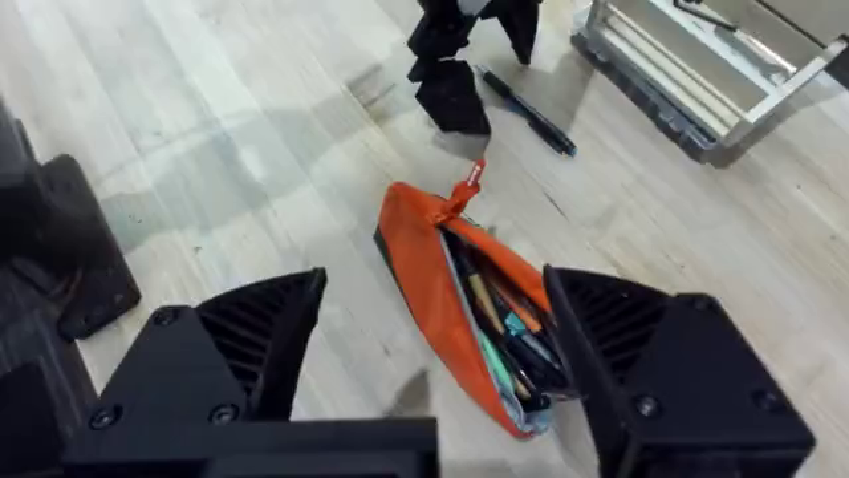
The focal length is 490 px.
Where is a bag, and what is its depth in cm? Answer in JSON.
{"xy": [426, 237], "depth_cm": 38.1}
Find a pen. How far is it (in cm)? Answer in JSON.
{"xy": [552, 134], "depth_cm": 48.7}
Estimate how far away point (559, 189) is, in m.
0.48
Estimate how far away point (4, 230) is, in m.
0.42
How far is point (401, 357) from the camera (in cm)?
43.3
